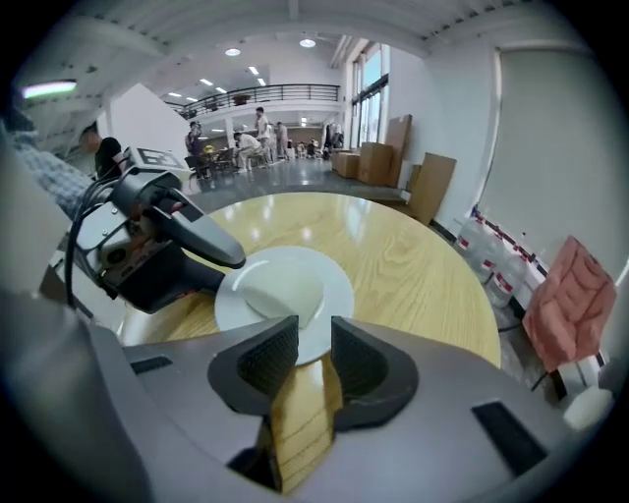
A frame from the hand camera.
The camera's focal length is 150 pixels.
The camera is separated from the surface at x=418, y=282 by 17.2 cm.
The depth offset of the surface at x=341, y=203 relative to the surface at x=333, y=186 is -164.0 cm.
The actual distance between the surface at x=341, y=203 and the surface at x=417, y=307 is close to 27.5 cm.
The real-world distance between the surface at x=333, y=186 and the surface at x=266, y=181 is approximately 108.4 cm.
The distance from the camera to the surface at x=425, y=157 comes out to 155.8 cm.
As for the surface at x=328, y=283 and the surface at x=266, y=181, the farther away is the surface at x=266, y=181.
